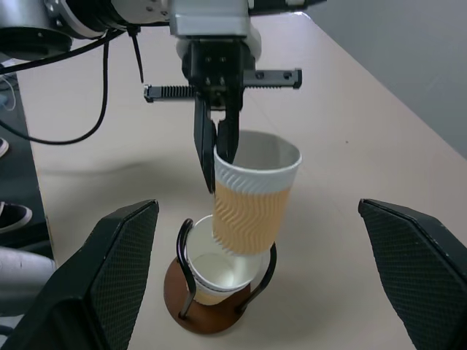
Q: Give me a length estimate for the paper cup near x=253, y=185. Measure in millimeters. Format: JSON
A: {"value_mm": 98}
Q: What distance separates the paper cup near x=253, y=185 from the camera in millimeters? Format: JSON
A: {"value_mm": 188}
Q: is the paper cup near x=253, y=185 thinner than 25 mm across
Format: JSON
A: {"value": false}
